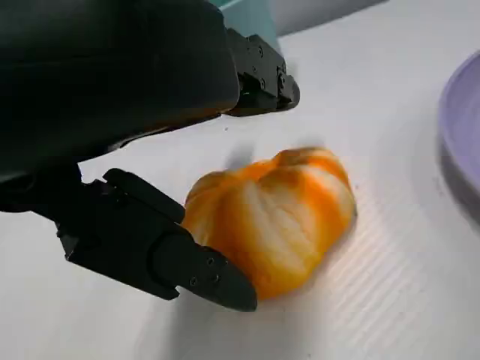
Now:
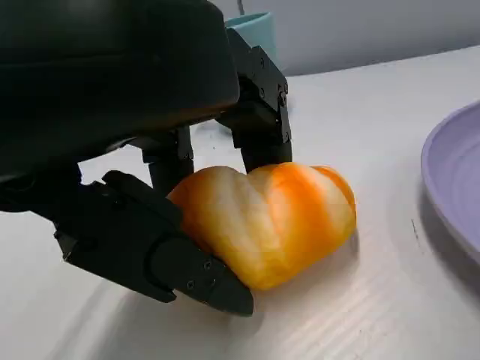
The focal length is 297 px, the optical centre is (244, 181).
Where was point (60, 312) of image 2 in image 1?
[133, 304]
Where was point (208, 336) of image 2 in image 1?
[268, 309]
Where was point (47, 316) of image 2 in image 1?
[123, 309]
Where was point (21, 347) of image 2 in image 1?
[110, 337]
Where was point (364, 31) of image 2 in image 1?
out of view
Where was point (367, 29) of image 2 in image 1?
out of view
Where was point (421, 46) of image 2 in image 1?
out of view
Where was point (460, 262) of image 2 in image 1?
out of view
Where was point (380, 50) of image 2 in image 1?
out of view
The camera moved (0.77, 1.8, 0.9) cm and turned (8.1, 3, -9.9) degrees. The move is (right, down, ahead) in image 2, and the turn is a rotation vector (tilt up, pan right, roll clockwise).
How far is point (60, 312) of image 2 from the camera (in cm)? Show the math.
Match in image 1: (133, 304)
Lens distortion: small
Without the rotation = (133, 304) rotated by (-8.1, -3, 9.9) degrees = (81, 335)
Parallax in y = 335 − 312 = 23 px
Pixels from centre = 335 − 181 = 154 px
Depth = (focal length × move down − pixels from centre × move ahead) / parallax = (297 × 1.8 − 154 × 0.9) / 23 = (534.6 − 138.6) / 23 = 396 / 23 = 17.2 cm
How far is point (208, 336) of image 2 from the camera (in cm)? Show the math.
Match in image 1: (268, 309)
Lens distortion: small
Without the rotation = (268, 309) rotated by (-8.1, -3, 9.9) degrees = (226, 363)
Parallax in y = 363 − 336 = 27 px
Pixels from centre = 363 − 181 = 182 px
Depth = (focal length × move down − pixels from centre × move ahead) / parallax = (297 × 1.8 − 182 × 0.9) / 27 = (534.6 − 163.8) / 27 = 370.8 / 27 = 13.7 cm
